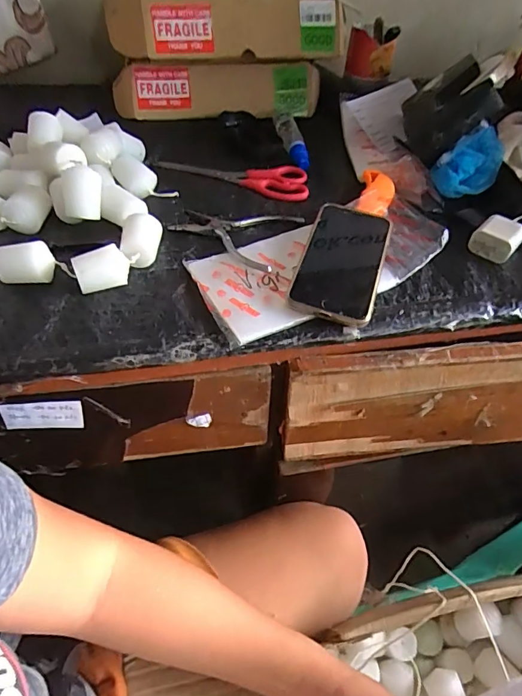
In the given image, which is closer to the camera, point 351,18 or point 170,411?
point 170,411

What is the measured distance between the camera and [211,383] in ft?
1.42

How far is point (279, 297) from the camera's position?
17.08 inches

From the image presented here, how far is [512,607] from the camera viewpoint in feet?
1.80

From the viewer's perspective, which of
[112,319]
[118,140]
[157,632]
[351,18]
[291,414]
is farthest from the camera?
[351,18]

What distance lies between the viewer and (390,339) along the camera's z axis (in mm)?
446

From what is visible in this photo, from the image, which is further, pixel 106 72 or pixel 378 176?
pixel 106 72

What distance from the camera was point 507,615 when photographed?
0.55 metres

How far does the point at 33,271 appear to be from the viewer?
1.406ft

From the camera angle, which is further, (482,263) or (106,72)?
(106,72)

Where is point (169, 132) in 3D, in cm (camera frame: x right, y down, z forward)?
(-12.9, -30.3, 65.3)

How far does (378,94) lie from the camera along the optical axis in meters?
0.69

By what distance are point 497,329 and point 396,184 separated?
22.4cm

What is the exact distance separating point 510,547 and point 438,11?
901 mm

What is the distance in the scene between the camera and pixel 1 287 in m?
0.43

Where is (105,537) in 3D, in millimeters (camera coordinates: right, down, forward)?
(-121, 148, 357)

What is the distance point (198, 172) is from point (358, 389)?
340 mm

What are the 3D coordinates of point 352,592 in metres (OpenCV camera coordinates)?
(0.099, 0.265, 0.497)

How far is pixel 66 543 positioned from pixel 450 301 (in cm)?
39.1

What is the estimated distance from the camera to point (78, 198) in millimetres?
476

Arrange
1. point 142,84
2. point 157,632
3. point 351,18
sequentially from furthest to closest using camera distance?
point 351,18 → point 142,84 → point 157,632

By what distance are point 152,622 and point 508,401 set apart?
40.2 cm

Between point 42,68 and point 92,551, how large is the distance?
0.69 m
